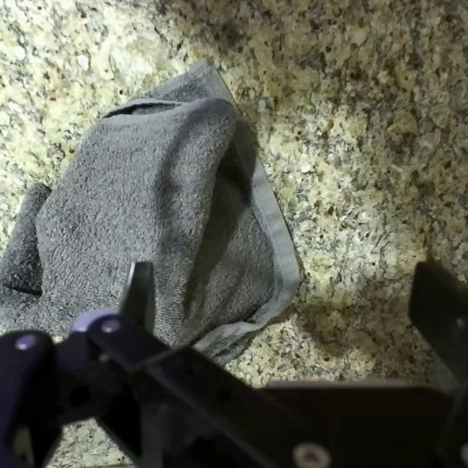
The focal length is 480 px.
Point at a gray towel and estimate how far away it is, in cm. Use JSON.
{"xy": [160, 199], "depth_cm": 33.5}
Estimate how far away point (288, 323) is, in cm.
53.2
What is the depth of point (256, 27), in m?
0.423
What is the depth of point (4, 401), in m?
0.089
